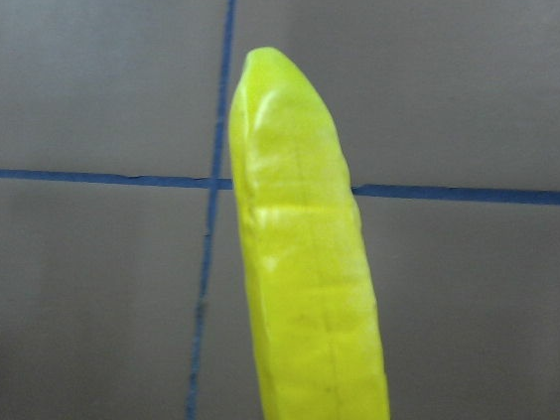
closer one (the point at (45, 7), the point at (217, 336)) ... The point at (217, 336).
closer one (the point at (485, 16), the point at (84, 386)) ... The point at (485, 16).
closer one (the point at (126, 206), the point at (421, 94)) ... The point at (421, 94).
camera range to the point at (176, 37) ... 464 millimeters.
